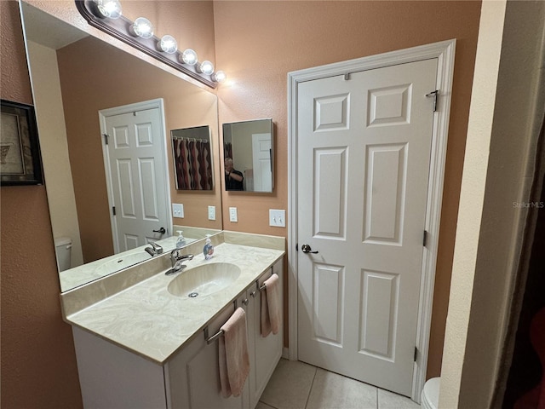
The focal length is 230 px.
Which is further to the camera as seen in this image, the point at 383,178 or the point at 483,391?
the point at 383,178

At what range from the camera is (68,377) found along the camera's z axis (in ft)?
3.09

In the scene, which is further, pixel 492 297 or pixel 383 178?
pixel 383 178

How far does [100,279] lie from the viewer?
1029 mm

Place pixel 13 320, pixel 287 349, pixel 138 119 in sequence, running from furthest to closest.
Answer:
pixel 287 349
pixel 138 119
pixel 13 320

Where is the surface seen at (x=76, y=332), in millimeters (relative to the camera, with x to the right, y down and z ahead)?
(-813, 531, 933)

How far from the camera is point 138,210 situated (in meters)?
1.26

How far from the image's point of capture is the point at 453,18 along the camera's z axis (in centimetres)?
114

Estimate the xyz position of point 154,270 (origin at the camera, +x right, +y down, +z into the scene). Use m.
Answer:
(-0.68, 0.38, 1.29)

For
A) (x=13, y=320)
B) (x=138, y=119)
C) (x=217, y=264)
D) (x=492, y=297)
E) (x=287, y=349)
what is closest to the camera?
(x=492, y=297)

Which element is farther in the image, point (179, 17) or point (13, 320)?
point (179, 17)

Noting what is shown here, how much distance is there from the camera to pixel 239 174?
173 centimetres

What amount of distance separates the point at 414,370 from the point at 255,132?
1.89m

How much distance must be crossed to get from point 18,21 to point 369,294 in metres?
2.06

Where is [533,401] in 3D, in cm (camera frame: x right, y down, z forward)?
(48, 36, 41)

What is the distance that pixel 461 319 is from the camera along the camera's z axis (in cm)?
46

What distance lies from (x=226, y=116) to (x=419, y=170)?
1.37 m

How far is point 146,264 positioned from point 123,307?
0.92ft

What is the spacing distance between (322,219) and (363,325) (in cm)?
77

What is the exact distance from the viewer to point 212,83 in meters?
1.68

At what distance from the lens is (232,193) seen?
181 cm

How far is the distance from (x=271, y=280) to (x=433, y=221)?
1.00m

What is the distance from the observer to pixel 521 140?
1.24ft
